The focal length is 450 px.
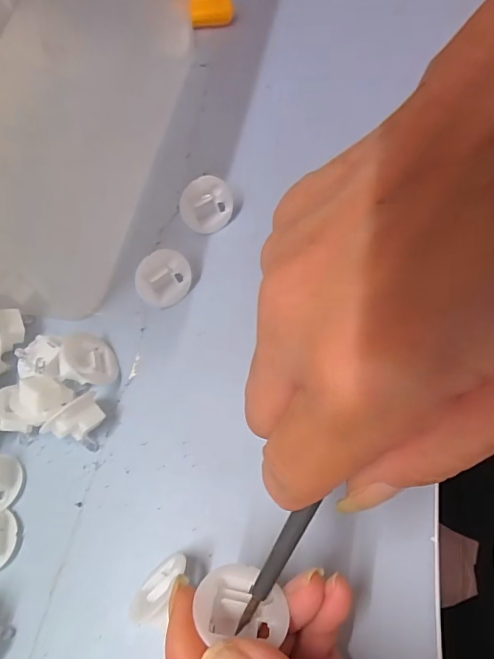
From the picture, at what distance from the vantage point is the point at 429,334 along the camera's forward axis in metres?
0.079

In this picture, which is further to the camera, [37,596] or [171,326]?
[171,326]

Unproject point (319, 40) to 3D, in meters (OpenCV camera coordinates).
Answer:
(0.054, -0.214, 0.368)

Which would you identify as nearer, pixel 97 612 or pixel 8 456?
pixel 97 612

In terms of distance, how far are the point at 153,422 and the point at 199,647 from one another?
0.121 meters

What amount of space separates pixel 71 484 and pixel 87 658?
80 mm

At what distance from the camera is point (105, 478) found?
224 millimetres

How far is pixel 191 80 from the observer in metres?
0.365

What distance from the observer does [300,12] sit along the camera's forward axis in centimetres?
37.8

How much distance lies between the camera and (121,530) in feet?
0.690

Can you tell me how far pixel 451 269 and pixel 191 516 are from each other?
0.175m

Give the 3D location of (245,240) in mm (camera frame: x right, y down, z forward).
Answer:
(-1, -53, 288)

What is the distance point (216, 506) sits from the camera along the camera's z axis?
21.0 centimetres

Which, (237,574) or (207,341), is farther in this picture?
(207,341)

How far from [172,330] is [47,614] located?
156 millimetres

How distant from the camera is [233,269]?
0.279m

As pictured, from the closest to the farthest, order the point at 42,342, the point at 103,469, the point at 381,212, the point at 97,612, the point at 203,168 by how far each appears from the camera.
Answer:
the point at 381,212 < the point at 97,612 < the point at 103,469 < the point at 42,342 < the point at 203,168

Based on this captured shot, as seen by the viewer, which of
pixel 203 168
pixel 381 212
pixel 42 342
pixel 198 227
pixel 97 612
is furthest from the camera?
pixel 203 168

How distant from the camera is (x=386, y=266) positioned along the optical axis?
8.6 cm

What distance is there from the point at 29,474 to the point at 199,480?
9.2cm

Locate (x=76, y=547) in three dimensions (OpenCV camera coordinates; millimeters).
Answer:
(-84, 107, 208)

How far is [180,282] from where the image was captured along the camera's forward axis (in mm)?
268

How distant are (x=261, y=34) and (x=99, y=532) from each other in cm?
37.5
